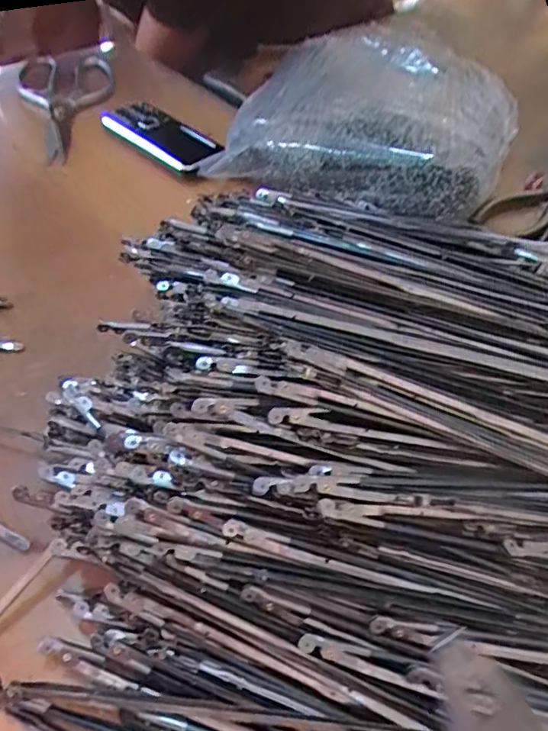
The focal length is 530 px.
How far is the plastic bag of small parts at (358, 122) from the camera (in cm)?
47.2
